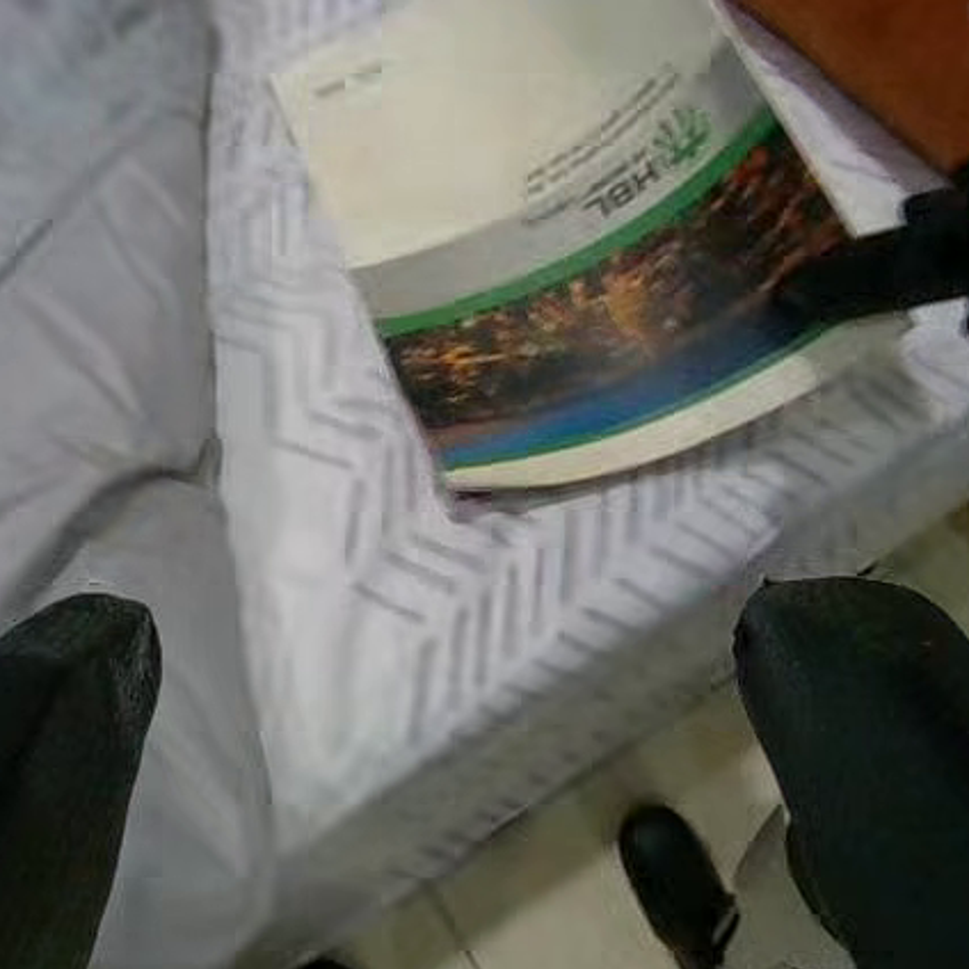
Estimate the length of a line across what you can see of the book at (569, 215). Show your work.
Physical size ≈ 20.6 cm
Endpoints: (369, 308), (778, 119)
Size in pixels = √((778 - 369)² + (308 - 119)²) = 451 px
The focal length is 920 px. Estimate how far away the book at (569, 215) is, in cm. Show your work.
Depth = focal length × physical size / size in pixels = 920 × 20.6 / 451 = 42.0 cm
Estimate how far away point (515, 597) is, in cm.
36.2
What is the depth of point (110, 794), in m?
0.088
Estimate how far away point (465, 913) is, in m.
0.750
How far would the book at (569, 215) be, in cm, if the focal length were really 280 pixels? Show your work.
Depth = focal length × physical size / size in pixels = 280 × 20.6 / 451 = 12.8 cm
